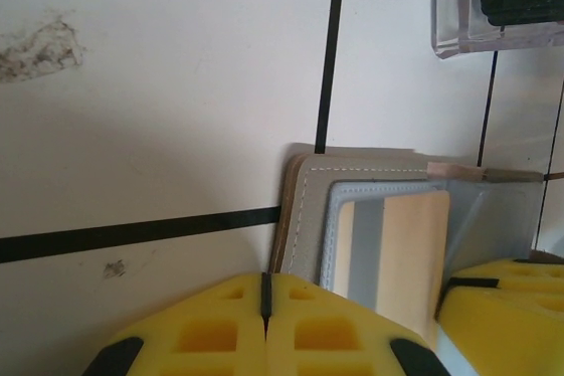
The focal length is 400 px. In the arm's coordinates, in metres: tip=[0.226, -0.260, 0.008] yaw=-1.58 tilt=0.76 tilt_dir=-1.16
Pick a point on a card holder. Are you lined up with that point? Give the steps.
Card holder: pixel (305, 217)
Spot straight below the gripper: (260, 290)
Error right in the image ≈ 0.010 m
Error up in the image ≈ 0.017 m
Image right, in the arm's axes = (cos(yaw), sin(yaw)) = (cos(-1.58), sin(-1.58)) = (-0.009, -1.000)
Image up, in the arm's axes = (-sin(yaw), cos(yaw)) = (1.000, -0.009)
Move = error right × image right + error up × image up = 0.010 × (-0.009, -1.000) + 0.017 × (1.000, -0.009) = (0.017, -0.010) m
New position = tip + move = (0.226, -0.260) + (0.017, -0.010) = (0.243, -0.270) m
Length of the move = √(0.017² + (-0.010)²) = 0.01972 m
Lined up (within 0.02 m)? 0.01972 < 0.02, so yes
